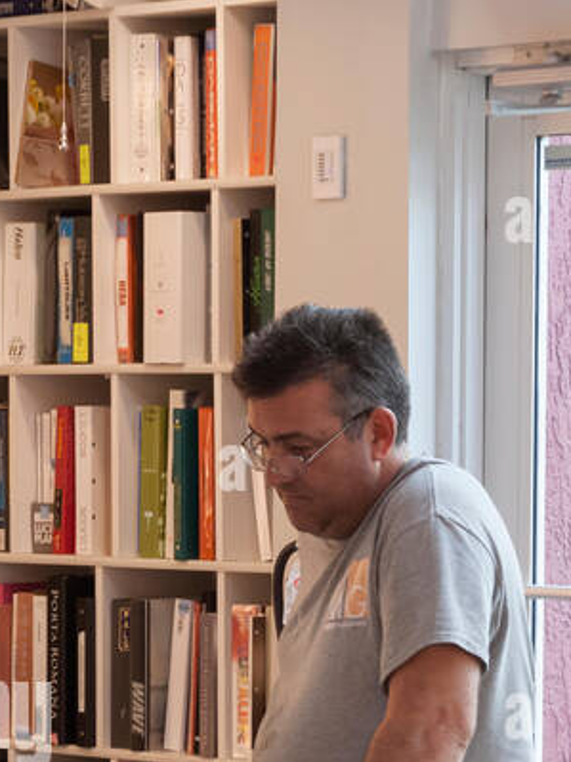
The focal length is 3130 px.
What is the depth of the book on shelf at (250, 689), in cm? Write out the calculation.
Endpoints: (247, 604), (247, 757)
Actual span ≈ 31.6 cm
Span in pixels = 757 - 604 = 153 px
Depth = focal length * actual span / span in pixels = 3130 * 31.6 / 153 = 646.5 cm
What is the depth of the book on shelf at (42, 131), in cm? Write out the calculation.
Endpoints: (46, 63), (45, 186)
Actual span ≈ 26.9 cm
Span in pixels = sqrt((46 - 45)^2 + (186 - 63)^2) = 123 px
Depth = focal length * actual span / span in pixels = 3130 * 26.9 / 123 = 684.5 cm
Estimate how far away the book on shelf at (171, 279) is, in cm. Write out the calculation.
Endpoints: (175, 210), (175, 364)
Actual span ≈ 32.4 cm
Span in pixels = 364 - 210 = 154 px
Depth = focal length * actual span / span in pixels = 3130 * 32.4 / 154 = 658.5 cm
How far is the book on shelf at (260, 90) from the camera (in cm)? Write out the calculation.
Endpoints: (265, 22), (260, 177)
Actual span ≈ 31.7 cm
Span in pixels = sqrt((265 - 260)^2 + (177 - 22)^2) = 155 px
Depth = focal length * actual span / span in pixels = 3130 * 31.7 / 155 = 640.1 cm
